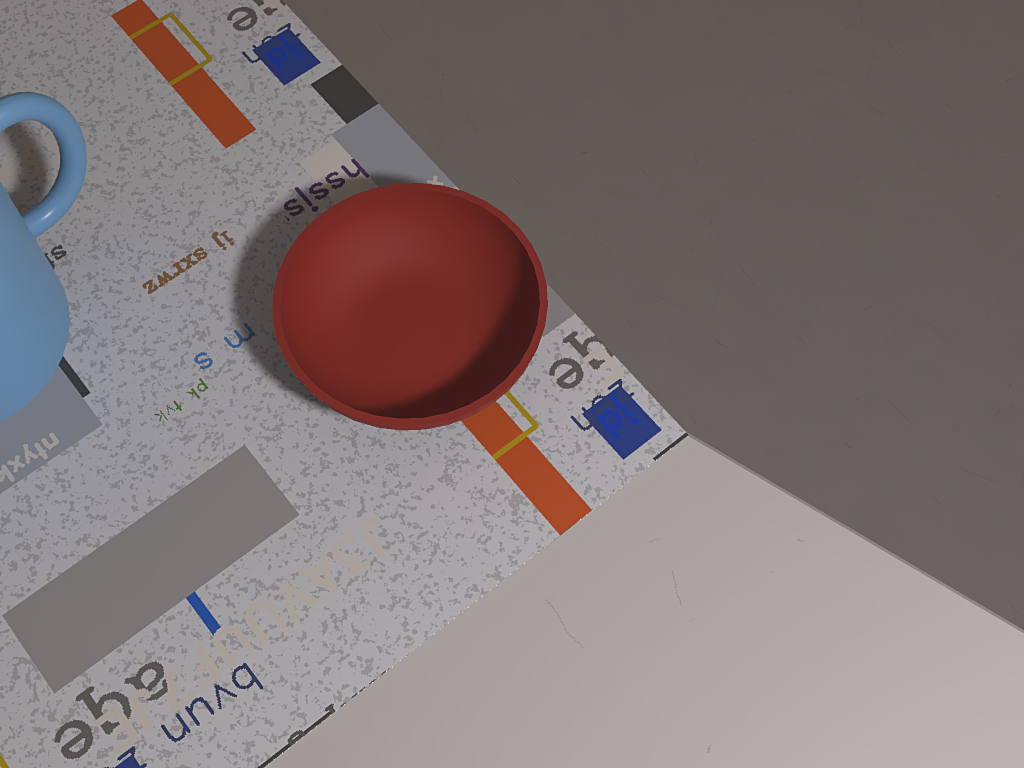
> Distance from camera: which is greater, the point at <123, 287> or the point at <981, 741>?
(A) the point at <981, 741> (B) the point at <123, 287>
(B) the point at <123, 287>
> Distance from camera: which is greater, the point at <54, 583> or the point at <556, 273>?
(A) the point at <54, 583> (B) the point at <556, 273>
(B) the point at <556, 273>
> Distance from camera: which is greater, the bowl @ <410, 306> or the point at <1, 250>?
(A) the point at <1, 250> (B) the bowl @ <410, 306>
(B) the bowl @ <410, 306>
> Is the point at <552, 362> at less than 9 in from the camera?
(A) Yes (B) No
(B) No
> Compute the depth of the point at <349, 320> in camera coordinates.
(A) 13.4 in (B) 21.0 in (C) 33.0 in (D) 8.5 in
(B) 21.0 in
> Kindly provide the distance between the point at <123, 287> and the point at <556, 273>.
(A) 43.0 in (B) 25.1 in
(A) 43.0 in
